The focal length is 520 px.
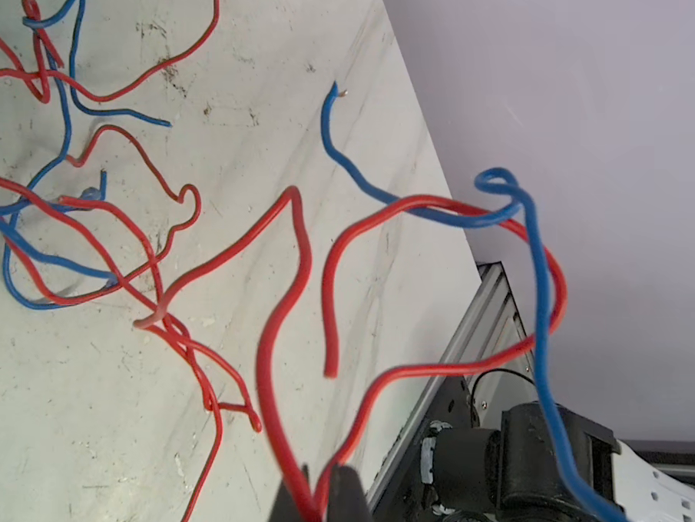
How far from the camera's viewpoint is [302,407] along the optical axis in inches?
14.86

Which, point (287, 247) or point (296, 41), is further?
point (296, 41)

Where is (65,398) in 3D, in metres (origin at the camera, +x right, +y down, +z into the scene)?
(-0.134, 0.060, 0.247)

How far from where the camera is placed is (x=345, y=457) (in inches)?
14.99

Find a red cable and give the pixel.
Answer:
(276, 310)

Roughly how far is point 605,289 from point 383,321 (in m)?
0.357

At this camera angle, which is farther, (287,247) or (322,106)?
(322,106)

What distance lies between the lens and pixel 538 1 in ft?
1.869

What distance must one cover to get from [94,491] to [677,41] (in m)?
0.620

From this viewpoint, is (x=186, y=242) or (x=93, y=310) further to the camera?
(x=186, y=242)

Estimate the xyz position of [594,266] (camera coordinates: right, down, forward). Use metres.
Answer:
(0.308, 0.003, 0.674)

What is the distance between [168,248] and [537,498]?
0.311 meters

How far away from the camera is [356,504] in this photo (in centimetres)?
8.5

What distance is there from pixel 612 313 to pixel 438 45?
1.272ft

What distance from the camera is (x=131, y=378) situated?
0.904ft

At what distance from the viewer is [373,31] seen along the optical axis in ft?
1.806

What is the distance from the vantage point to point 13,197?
0.776ft

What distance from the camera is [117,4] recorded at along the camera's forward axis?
0.294 meters
